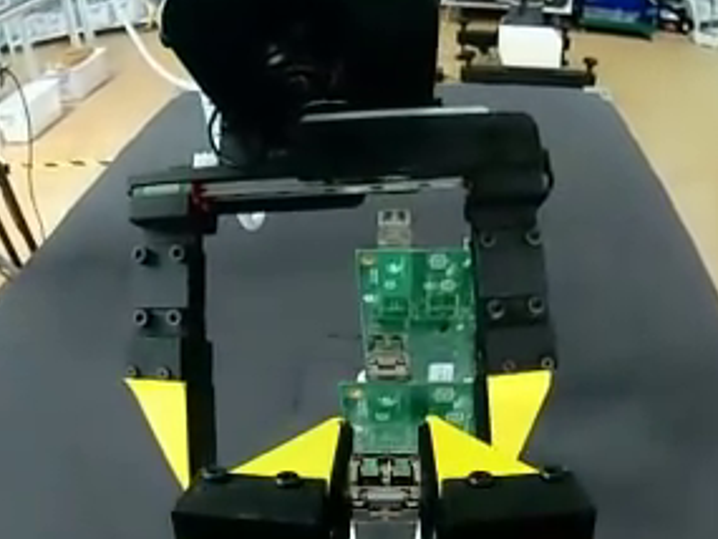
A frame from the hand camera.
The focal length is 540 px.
1. Now determine: the surface at (285, 436) or the surface at (331, 298), which is farther from the camera? Answer in a sentence.
The surface at (331, 298) is further.
2. depth of the surface at (243, 235)
Tell me briefly.
Approximately 506 millimeters.
3. The surface at (495, 230) and the surface at (127, 457): which is further from the camera? Tell me briefly.
Farther: the surface at (127, 457)
4. how far away is the surface at (285, 436) from the surface at (144, 368)
Tell me briefly.
197 millimeters
5. Need depth of the surface at (8, 31) from the camera. Tell me briefly.
3956 millimeters from the camera.
6. Tell me the distance from the viewpoint to the surface at (144, 368). Answer in a sentence.
It's 158 millimeters away.
